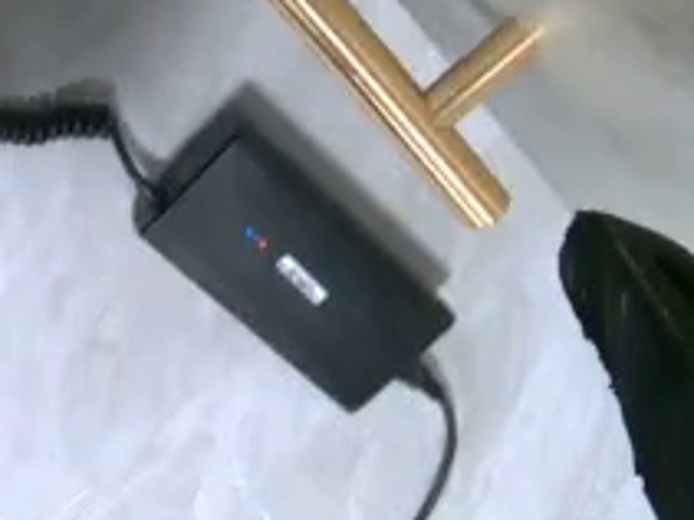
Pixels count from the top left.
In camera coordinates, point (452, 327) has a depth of 0.844 m.
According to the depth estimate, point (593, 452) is 0.932 m from the camera.
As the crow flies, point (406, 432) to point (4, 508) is 0.334 m.
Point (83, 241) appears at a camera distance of 0.757 m.
